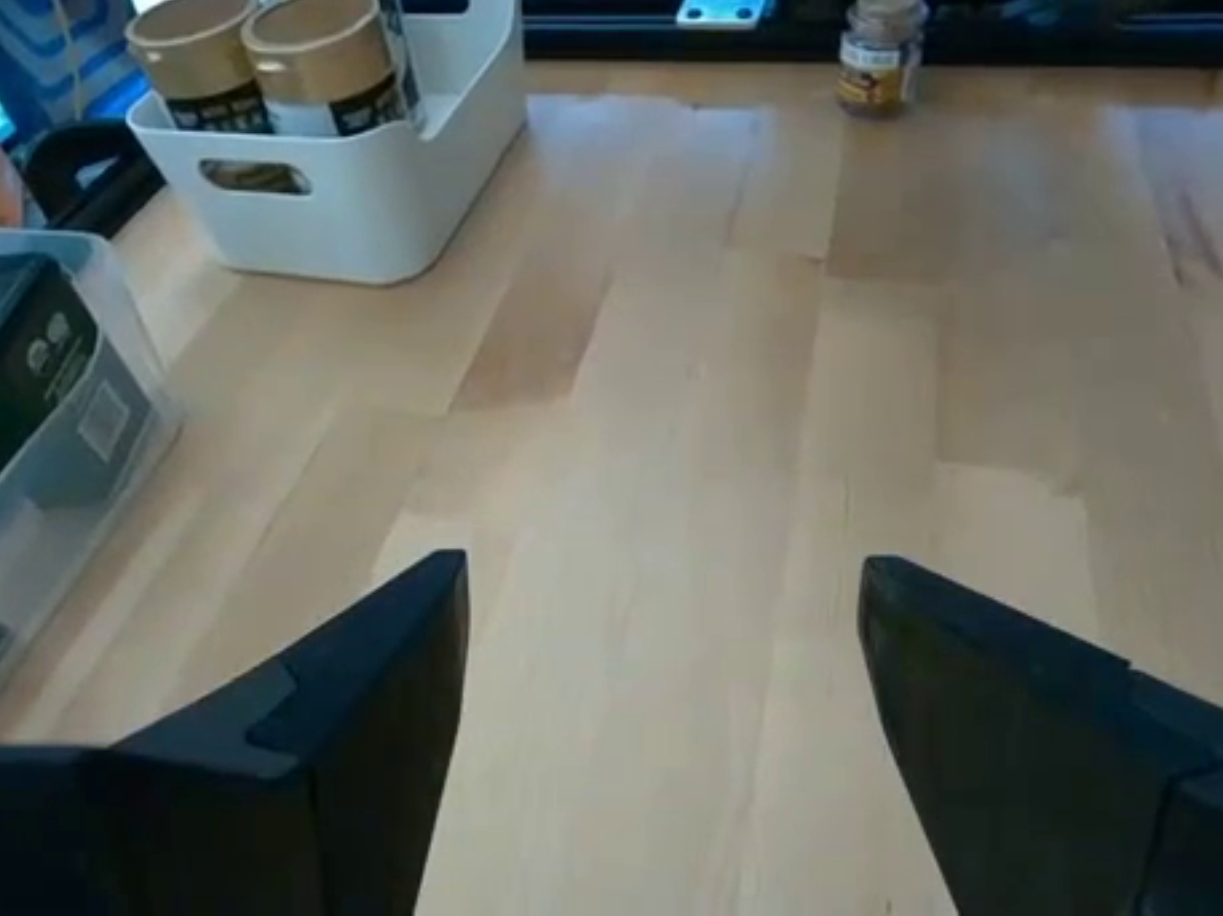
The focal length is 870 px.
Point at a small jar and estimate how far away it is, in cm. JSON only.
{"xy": [876, 49], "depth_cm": 44.2}
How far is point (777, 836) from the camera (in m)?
0.233
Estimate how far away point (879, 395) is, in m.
0.333
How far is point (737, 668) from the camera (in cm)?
26.6
